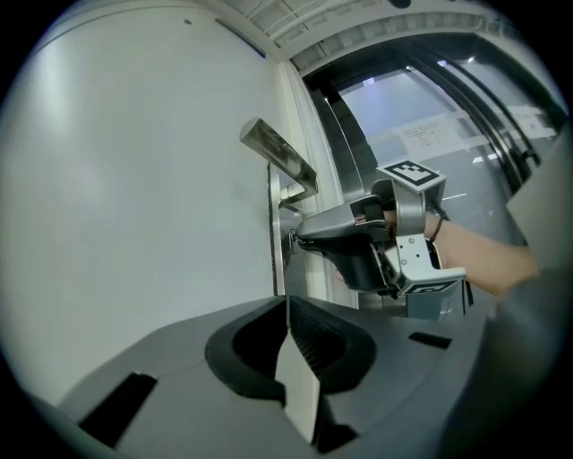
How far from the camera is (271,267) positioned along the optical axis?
0.168 meters

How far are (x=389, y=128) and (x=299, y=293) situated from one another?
915 mm

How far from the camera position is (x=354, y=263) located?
0.152m

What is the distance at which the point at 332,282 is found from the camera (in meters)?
0.229

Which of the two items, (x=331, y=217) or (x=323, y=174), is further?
(x=323, y=174)

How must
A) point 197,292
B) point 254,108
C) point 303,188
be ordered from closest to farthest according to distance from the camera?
1. point 197,292
2. point 303,188
3. point 254,108

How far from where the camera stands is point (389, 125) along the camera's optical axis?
20.94 inches

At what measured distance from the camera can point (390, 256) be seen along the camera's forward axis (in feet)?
0.343

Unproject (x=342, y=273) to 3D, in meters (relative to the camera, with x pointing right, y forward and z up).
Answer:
(0.070, 0.160, -0.056)

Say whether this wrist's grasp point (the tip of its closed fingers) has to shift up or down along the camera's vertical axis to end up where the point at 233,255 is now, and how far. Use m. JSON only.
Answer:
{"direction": "up", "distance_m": 0.027}

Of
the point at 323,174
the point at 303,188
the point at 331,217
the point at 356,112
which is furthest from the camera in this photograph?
the point at 356,112

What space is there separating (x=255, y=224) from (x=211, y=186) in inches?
2.63

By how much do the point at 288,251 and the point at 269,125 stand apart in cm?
26.3

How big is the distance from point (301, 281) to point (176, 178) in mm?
199

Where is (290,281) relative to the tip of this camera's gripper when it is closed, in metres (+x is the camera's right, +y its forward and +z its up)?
(-0.003, 0.069, -0.017)

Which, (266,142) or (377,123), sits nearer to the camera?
(266,142)

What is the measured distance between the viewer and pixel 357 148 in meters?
0.632

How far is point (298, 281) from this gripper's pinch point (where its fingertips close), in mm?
86

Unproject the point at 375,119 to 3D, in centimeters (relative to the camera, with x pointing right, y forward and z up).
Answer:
(52.3, 57.9, 65.1)

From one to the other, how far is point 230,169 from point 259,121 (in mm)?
77

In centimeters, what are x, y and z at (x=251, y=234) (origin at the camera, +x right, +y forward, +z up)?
(-4.2, 15.4, -0.5)

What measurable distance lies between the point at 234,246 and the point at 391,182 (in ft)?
0.589

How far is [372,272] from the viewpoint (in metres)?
0.140

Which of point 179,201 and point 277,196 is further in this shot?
point 277,196

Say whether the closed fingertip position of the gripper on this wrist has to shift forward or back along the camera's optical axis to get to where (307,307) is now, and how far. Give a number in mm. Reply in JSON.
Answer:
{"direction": "back", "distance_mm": 26}

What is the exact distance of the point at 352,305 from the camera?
0.263m

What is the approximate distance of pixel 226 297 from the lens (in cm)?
11.3
